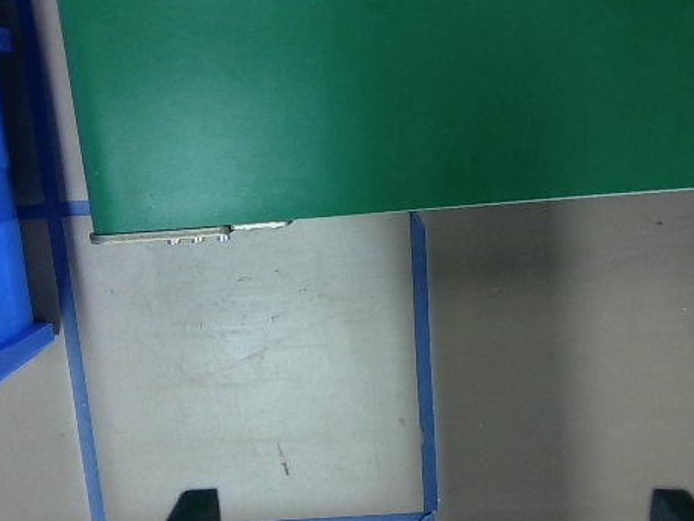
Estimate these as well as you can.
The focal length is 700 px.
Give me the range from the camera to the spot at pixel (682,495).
Around 13.6 centimetres

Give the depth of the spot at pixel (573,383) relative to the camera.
Around 48.1 centimetres

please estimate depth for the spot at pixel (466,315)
Around 47.5 centimetres

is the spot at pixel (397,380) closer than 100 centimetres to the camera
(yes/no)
Yes

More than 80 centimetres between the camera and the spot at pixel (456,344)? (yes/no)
No

